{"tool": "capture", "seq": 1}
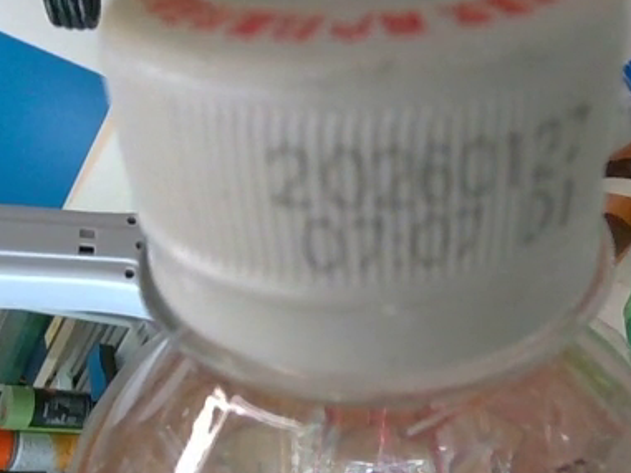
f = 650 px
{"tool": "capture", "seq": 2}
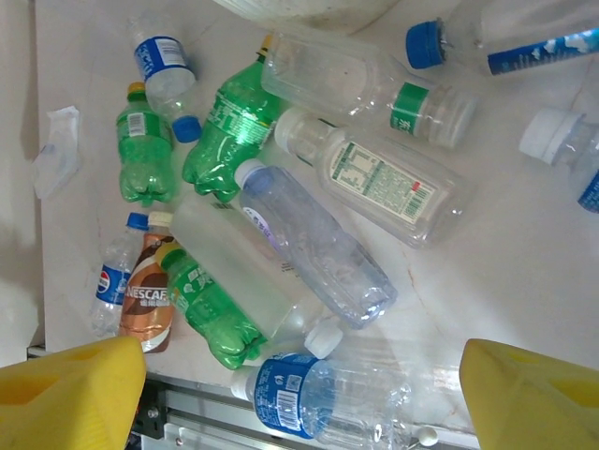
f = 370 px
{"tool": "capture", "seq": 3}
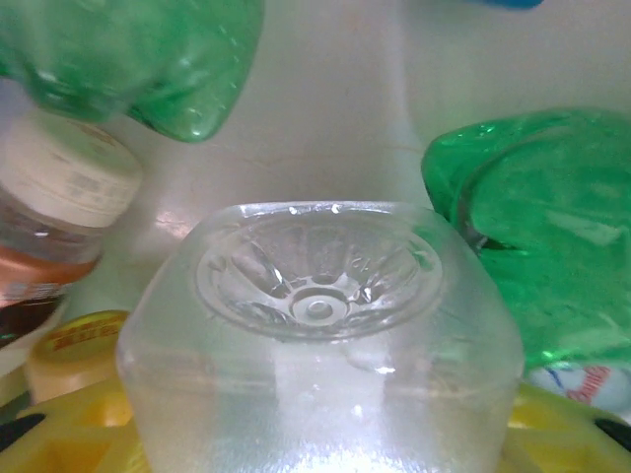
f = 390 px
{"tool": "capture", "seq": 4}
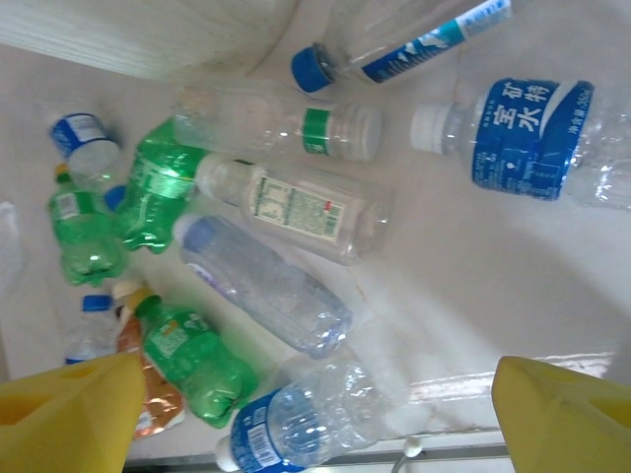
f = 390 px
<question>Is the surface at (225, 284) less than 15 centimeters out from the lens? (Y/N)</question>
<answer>N</answer>
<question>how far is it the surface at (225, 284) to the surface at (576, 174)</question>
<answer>They're about 24.5 centimeters apart.</answer>
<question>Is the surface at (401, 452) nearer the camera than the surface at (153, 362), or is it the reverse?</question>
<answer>That would be the surface at (401, 452).</answer>
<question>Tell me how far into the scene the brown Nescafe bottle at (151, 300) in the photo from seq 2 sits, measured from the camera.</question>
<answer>Around 41.1 centimeters.</answer>
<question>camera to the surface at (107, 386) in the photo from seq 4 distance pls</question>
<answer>Depth: 7.9 centimeters.</answer>
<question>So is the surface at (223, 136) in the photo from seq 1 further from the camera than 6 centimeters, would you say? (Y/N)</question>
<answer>N</answer>
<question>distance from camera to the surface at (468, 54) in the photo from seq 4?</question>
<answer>I'd estimate 25.9 centimeters.</answer>
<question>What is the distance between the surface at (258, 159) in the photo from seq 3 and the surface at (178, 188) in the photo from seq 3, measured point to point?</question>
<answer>roughly 2.7 centimeters</answer>
